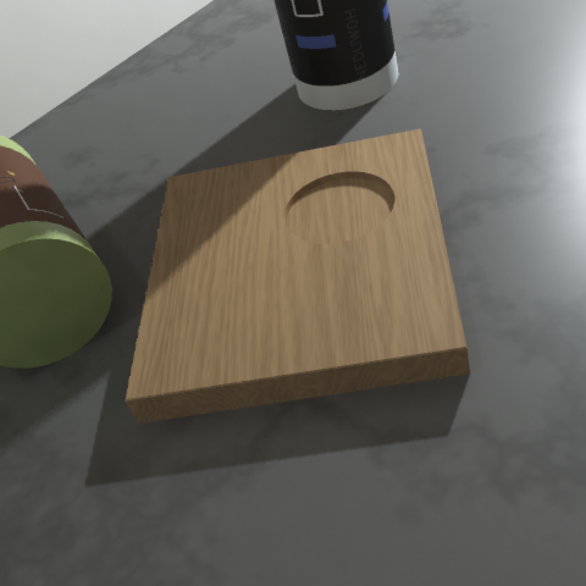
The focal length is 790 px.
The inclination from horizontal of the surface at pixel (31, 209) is 34 deg.
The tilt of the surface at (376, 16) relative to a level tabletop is 90 deg.
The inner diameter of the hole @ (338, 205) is 0.050 m.
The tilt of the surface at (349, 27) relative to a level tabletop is 90 deg.
